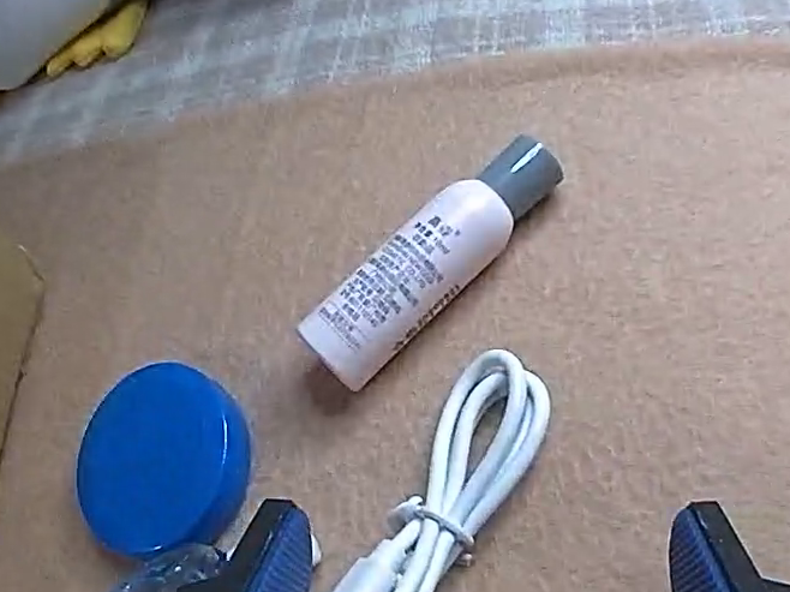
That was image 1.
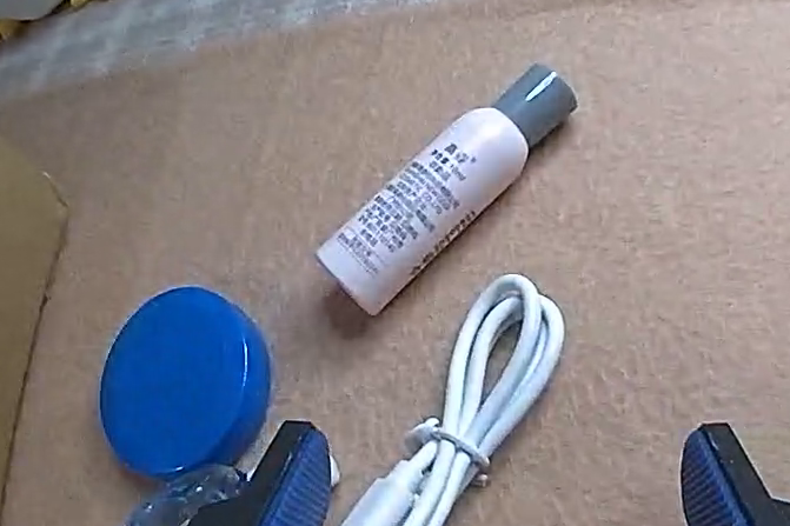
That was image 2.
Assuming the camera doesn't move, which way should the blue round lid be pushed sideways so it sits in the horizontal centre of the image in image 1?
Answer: Right.
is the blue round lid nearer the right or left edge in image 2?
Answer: Left.
